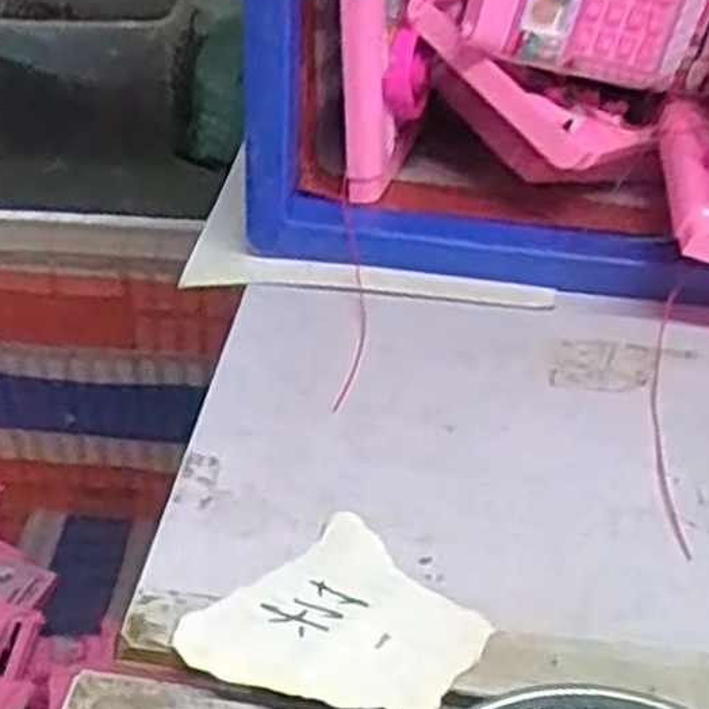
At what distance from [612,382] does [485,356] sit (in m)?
0.063

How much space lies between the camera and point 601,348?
56.8cm

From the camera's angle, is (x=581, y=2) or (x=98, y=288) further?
(x=98, y=288)

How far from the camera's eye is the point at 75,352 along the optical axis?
127.5 cm

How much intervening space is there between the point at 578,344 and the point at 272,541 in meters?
0.218

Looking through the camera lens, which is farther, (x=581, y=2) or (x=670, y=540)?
(x=581, y=2)

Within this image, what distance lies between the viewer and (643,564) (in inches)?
17.07

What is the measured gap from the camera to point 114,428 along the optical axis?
1.340 meters

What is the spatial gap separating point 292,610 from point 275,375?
159 mm

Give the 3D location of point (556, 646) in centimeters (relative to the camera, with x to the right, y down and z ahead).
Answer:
(7.4, 10.7, 39.6)

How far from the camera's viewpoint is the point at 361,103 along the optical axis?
0.622 metres

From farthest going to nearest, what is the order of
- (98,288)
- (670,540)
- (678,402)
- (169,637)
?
1. (98,288)
2. (678,402)
3. (670,540)
4. (169,637)

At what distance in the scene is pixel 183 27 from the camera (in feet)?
7.038

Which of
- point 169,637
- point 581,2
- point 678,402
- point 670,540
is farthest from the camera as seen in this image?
point 581,2

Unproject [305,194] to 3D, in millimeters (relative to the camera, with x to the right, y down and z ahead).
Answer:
(-29, -92, 633)

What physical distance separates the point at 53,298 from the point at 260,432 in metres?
0.793

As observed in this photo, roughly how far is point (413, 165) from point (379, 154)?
6.3 centimetres

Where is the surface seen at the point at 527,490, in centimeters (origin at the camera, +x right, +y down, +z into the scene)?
(7.4, 5.9, 47.2)

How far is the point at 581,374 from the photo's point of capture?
1.800 feet

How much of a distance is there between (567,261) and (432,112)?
0.143 m

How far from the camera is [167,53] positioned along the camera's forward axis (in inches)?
85.00

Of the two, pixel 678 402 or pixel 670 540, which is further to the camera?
pixel 678 402

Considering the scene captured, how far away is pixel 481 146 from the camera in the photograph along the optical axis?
668 mm
